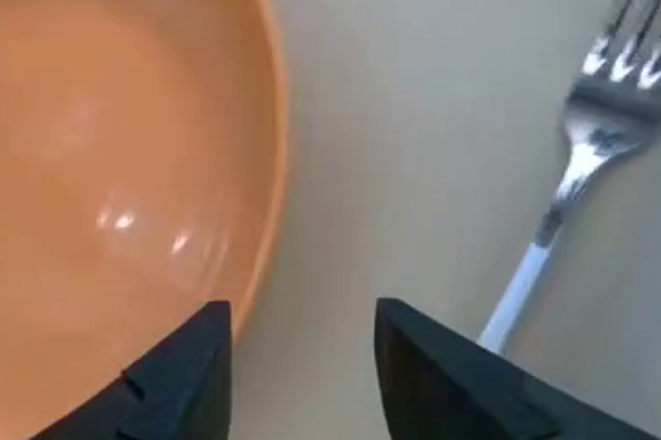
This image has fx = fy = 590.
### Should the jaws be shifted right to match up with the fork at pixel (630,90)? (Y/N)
Y

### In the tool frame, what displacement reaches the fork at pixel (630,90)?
right by 3.7 in, up by 1.3 in, forward by 2.7 in

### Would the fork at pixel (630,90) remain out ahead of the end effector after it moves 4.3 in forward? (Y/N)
N

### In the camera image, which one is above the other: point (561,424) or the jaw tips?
the jaw tips

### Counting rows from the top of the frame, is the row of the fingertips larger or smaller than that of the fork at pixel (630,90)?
larger

